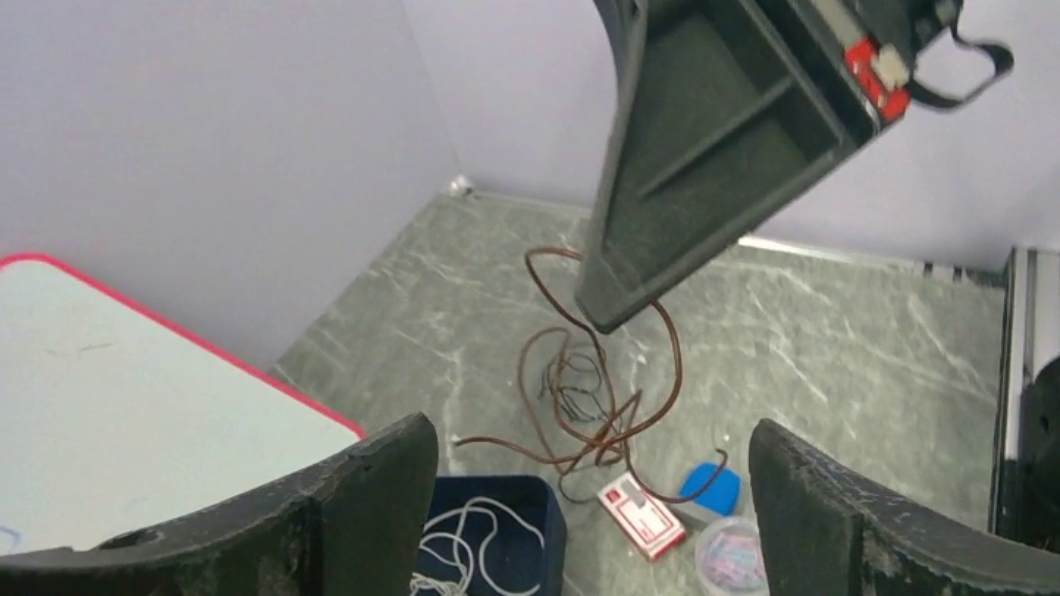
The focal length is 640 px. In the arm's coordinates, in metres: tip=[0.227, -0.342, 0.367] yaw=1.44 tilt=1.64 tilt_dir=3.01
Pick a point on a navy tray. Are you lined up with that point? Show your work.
Navy tray: pixel (524, 565)
Where the gripper would land, going straight down: below the picture
Gap right in the picture ≈ -0.116 m
Gap up in the picture ≈ 0.131 m
Picture right, in the arm's axes = (cos(yaw), sin(yaw)) = (cos(1.44), sin(1.44)) = (0.130, 0.991)
Picture up, in the arm's axes = (-sin(yaw), cos(yaw)) = (-0.991, 0.130)
Move = gap right × picture right + gap up × picture up = -0.116 × (0.130, 0.991) + 0.131 × (-0.991, 0.130) = (-0.145, -0.098) m
Goal = tip + move = (0.227, -0.342) + (-0.145, -0.098) = (0.082, -0.440) m
Length of the move = √((-0.145)² + (-0.098)²) = 0.175 m
Lined up (within 0.02 m)? 0.175 ≥ 0.02, so no
